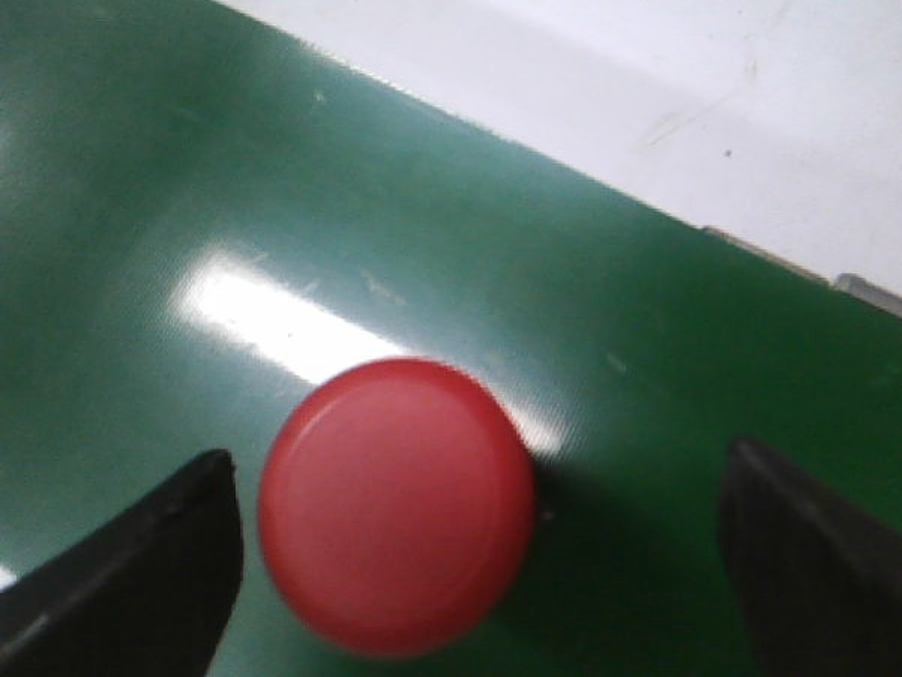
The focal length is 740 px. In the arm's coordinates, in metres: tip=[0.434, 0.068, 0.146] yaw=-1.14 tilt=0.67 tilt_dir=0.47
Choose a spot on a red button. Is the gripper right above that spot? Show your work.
Red button: pixel (398, 505)
Spot straight below the gripper: (494, 502)
Error right in the picture: about -0.013 m
Error up in the picture: about -0.001 m
Picture right, in the arm's axes = (cos(yaw), sin(yaw)) = (cos(-1.14), sin(-1.14)) = (0.418, -0.909)
Picture up, in the arm's axes = (-sin(yaw), cos(yaw)) = (0.909, 0.418)
Move = error right * picture right + error up * picture up = -0.013 * (0.418, -0.909) + (-0.001) * (0.909, 0.418) = (-0.006, 0.011) m
Target = tip + move = (0.434, 0.068) + (-0.006, 0.011) = (0.428, 0.079) m
Length of the move = sqrt((-0.006)^2 + 0.011^2) = 0.013 m
Lined up (within 0.02 m)? 0.013 < 0.02, so yes
